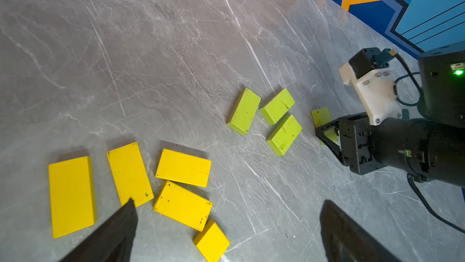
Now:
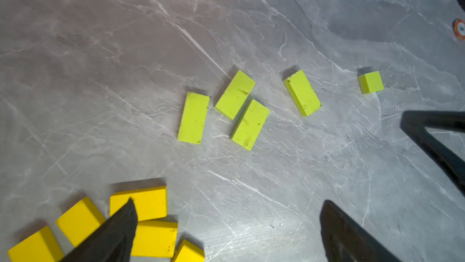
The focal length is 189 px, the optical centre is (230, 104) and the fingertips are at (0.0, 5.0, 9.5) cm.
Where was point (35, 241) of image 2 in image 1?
[78, 165]
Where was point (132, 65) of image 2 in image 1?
[206, 50]
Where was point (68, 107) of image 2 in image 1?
[145, 59]
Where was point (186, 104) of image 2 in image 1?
[243, 97]
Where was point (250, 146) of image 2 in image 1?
[284, 151]
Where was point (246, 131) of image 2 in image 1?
[283, 138]
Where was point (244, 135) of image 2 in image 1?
[281, 140]
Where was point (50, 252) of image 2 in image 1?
[89, 181]
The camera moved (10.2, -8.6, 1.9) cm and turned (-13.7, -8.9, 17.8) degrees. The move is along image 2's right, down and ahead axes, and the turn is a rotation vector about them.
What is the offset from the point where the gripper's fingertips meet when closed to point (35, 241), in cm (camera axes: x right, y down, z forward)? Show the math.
In image 1: (78, 165)
Lens distortion: small
Without the rotation = (78, 165) rotated by (13.7, 8.9, -17.8) degrees = (144, 147)
Parallax in x = 144 - 35 = 109 px
Pixels from centre = 144 - 230 = -86 px
Depth = (focal length * move right - pixels from centre * move ahead) / parallax = (189 * 10.2 - (-86) * 1.9) / 109 = (1927.8 - (-163.4)) / 109 = 2091.2 / 109 = 19.2 cm
Right of the camera ~ -19.8 cm
Down from the camera ~ 13.1 cm
Offset = (right, down, depth) - fingertips = (-19.8, 13.1, 19.2) - (0.0, 5.0, 9.5) = (-19.8, 8.1, 9.7) cm
Between the fingers? no
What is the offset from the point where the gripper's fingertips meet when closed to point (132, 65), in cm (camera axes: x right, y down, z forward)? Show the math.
In image 1: (206, 50)
Lens distortion: small
Without the rotation = (206, 50) rotated by (13.7, 8.9, -17.8) degrees = (210, 5)
Parallax in x = 210 - 132 = 78 px
Pixels from centre = 210 - 230 = -20 px
Depth = (focal length * move right - pixels from centre * move ahead) / parallax = (189 * 10.2 - (-20) * 1.9) / 78 = (1927.8 - (-38)) / 78 = 1965.8 / 78 = 25.2 cm
Right of the camera ~ -12.9 cm
Down from the camera ~ -4.9 cm
Offset = (right, down, depth) - fingertips = (-12.9, -4.9, 25.2) - (0.0, 5.0, 9.5) = (-12.9, -9.9, 15.7) cm
Between the fingers? no
